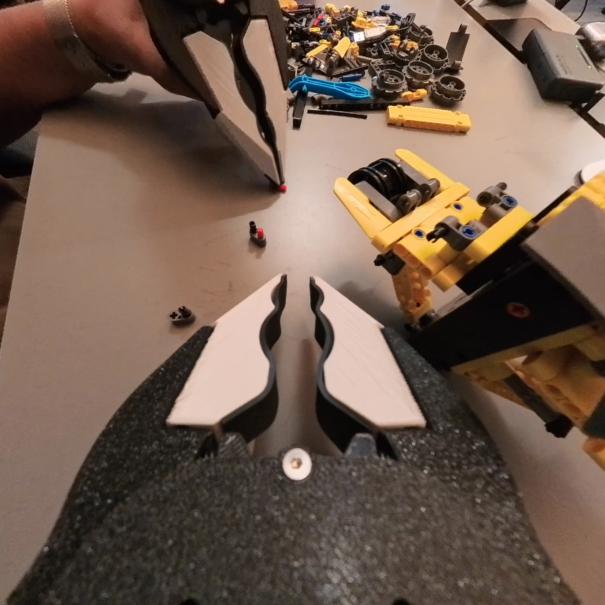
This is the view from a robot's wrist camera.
- the point at (435, 475) depth from viewpoint: 5.4 centimetres.
- 3D distance between the point at (478, 12) and the point at (5, 244): 69.6 centimetres.
- the point at (126, 142) range from camera: 23.8 centimetres.
- the point at (49, 99) camera distance: 24.6 centimetres.
- proximity winner the point at (8, 314) vs the point at (5, 244): The point at (8, 314).
- farther from viewpoint the point at (478, 12) vs the point at (262, 190): The point at (478, 12).
